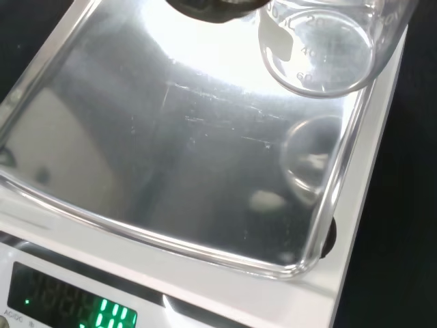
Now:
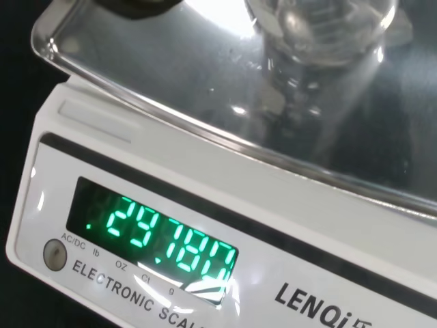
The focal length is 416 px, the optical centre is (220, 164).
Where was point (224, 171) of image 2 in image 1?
[128, 248]
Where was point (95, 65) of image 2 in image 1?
[20, 171]
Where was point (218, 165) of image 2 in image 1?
[122, 242]
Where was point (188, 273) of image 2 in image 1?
out of view
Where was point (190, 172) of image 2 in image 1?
[101, 251]
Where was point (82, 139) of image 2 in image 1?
[15, 230]
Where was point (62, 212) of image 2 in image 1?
[4, 292]
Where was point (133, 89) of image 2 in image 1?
[49, 188]
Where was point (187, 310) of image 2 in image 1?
out of view
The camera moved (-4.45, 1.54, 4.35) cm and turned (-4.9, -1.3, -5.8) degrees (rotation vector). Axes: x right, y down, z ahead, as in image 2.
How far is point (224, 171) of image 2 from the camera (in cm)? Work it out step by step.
In image 1: (128, 248)
Lens distortion: small
Corrected for the turn = (128, 248) rotated by (4.9, 1.3, 5.8) degrees = (133, 202)
Shift in x = 133 − 224 = -91 px
Pixels from centre = 133 − 220 = -87 px
Depth = (focal length × move right − pixels from centre × move ahead) ÷ shift = (416 × (-4.45) − (-87) × 4.35) ÷ (-91) = (-1851.2 − (-378.45)) ÷ (-91) = -1472.75 ÷ (-91) = 16.2 cm
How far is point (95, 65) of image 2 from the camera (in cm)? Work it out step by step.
In image 1: (20, 171)
Lens distortion: small
Corrected for the turn = (20, 171) rotated by (4.9, 1.3, 5.8) degrees = (33, 116)
Shift in x = 33 − 95 = -62 px
Pixels from centre = 33 − 220 = -187 px
Depth = (focal length × move right − pixels from centre × move ahead) ÷ shift = (416 × (-4.45) − (-187) × 4.35) ÷ (-62) = (-1851.2 − (-813.45)) ÷ (-62) = -1037.75 ÷ (-62) = 16.7 cm
